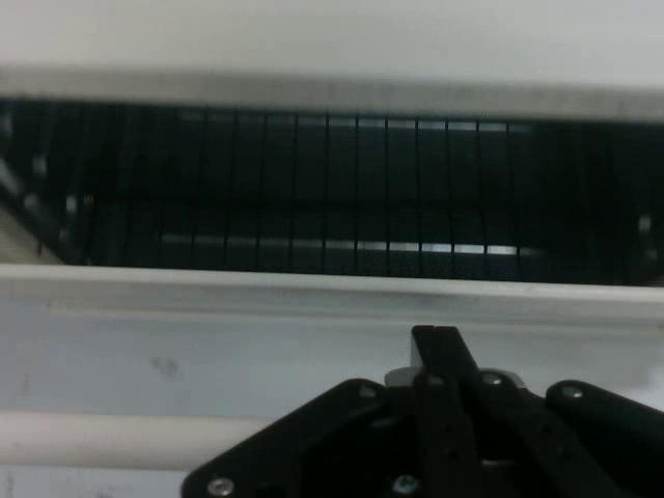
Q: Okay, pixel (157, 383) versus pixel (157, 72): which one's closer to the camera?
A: pixel (157, 72)
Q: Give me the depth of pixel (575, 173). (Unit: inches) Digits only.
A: 19
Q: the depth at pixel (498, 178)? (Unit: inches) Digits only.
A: 20
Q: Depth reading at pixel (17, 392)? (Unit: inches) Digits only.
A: 18
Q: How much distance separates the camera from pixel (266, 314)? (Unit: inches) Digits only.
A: 19
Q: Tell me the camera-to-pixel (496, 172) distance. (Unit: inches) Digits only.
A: 20
